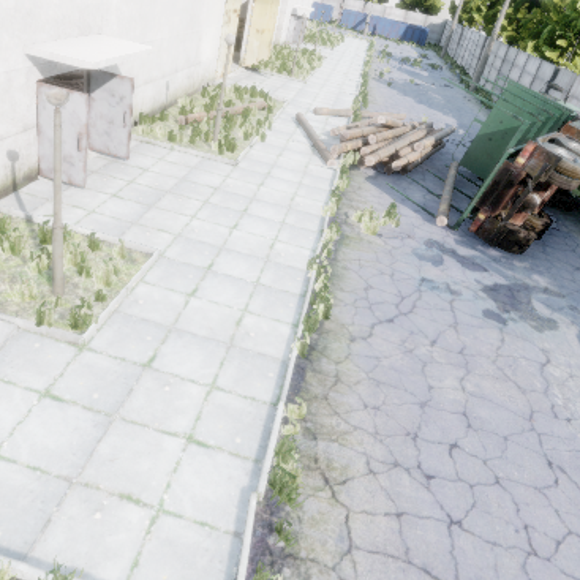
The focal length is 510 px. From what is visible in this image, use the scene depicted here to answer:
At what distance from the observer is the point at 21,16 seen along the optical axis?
30.4 ft

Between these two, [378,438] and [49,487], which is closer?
[49,487]

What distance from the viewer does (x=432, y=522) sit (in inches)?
254

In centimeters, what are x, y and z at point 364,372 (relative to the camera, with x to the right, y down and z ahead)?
(119, 130, 847)

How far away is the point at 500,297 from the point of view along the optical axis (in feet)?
38.4

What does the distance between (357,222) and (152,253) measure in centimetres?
581

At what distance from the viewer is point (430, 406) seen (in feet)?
26.7

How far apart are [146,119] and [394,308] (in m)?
11.0

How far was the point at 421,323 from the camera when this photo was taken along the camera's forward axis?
10.1m

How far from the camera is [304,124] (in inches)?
779

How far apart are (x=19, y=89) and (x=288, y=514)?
9540 mm

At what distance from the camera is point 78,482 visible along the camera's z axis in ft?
18.8

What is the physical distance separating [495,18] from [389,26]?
50.8 feet

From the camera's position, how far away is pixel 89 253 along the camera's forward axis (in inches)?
373

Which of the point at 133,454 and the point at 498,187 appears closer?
the point at 133,454

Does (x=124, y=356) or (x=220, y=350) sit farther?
(x=220, y=350)

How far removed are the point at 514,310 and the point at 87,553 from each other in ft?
31.3

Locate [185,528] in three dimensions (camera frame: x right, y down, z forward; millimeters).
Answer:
(-1148, 2556, 5612)

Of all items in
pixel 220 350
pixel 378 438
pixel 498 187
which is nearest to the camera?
pixel 378 438

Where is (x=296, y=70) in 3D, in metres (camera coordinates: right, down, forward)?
(0.32, -13.25, 29.50)

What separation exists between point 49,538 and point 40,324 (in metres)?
3.20

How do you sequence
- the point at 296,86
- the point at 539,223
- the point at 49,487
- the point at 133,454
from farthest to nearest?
1. the point at 296,86
2. the point at 539,223
3. the point at 133,454
4. the point at 49,487

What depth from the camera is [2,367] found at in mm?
6774
